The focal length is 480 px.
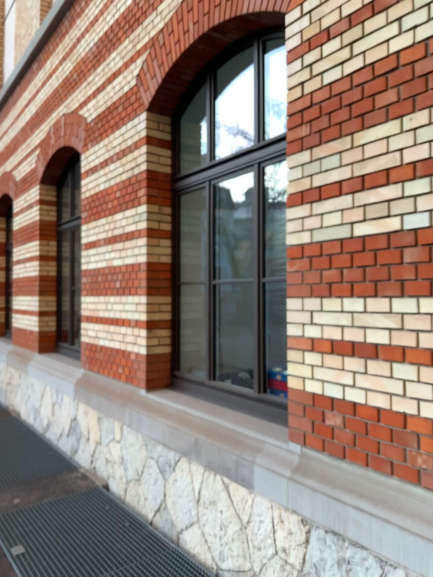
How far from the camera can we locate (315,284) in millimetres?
2465

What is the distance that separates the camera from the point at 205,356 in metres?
4.36

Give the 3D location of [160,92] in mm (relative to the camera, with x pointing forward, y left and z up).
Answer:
(3930, 454, 1554)

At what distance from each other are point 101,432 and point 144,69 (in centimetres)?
327

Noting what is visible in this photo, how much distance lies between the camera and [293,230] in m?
2.61

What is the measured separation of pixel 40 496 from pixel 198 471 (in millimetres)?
1690

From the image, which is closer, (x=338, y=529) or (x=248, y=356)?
(x=338, y=529)

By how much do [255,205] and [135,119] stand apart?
177 cm

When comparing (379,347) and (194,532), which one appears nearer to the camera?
(379,347)

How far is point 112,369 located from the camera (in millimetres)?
4578

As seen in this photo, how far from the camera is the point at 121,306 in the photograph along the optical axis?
4438mm

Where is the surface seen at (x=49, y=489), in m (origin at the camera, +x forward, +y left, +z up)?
(4.15, 1.43, -1.79)

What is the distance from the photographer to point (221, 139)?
3990mm

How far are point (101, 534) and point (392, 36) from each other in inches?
137

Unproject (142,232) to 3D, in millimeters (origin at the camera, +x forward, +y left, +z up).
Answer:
(4227, 647, 441)

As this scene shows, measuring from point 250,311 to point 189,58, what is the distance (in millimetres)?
1959

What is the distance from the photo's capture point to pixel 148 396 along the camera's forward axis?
3.90 meters

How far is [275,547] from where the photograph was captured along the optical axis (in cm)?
251

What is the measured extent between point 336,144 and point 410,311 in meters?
0.90

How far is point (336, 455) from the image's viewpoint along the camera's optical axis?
234 centimetres

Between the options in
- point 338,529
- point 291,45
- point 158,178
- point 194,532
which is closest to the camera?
point 338,529

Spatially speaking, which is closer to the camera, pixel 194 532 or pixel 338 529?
pixel 338 529

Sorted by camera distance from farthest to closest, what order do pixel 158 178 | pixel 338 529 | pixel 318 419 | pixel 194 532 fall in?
1. pixel 158 178
2. pixel 194 532
3. pixel 318 419
4. pixel 338 529
